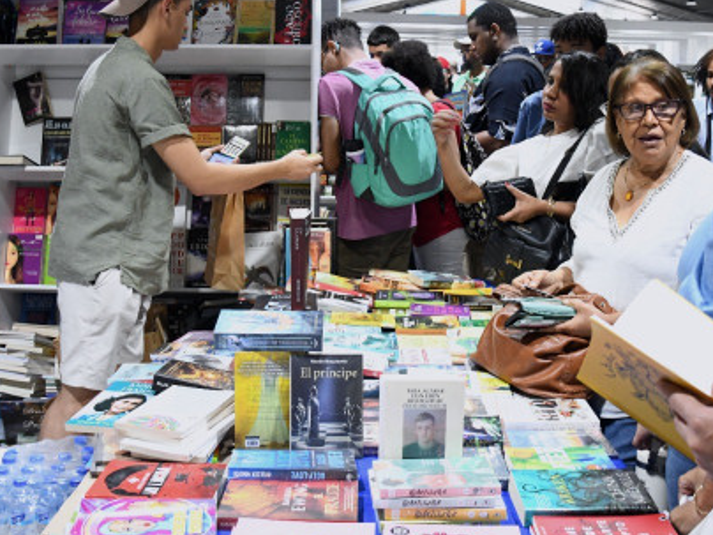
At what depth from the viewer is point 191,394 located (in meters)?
1.86

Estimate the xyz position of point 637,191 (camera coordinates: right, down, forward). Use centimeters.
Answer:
(80, -22, 243)

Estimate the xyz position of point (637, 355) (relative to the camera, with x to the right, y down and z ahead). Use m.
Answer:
(0.35, 0.11, 1.07)

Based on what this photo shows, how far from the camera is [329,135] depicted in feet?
11.6

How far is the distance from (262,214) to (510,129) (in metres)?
1.37

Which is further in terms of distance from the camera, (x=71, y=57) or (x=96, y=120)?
(x=71, y=57)

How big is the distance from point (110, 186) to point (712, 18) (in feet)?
55.9

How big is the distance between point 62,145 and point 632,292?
290 cm

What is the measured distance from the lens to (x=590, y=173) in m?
3.15

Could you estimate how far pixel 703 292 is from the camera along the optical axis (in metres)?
1.68

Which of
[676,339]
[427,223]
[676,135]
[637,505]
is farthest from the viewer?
[427,223]

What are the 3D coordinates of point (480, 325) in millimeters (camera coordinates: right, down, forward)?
(379, 176, 2595)

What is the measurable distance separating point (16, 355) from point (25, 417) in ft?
0.99

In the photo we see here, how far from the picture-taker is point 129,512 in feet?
4.62

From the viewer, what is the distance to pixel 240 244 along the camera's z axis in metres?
3.80

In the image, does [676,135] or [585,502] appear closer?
[585,502]

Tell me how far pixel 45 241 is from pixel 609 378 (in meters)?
3.44

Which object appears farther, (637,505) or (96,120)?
(96,120)

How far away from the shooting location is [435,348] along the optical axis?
2271mm

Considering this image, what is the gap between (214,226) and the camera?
3.82 metres

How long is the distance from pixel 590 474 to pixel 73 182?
1860 mm

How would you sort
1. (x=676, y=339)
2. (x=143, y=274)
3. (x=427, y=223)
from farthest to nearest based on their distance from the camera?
1. (x=427, y=223)
2. (x=143, y=274)
3. (x=676, y=339)

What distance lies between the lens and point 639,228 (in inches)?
91.7
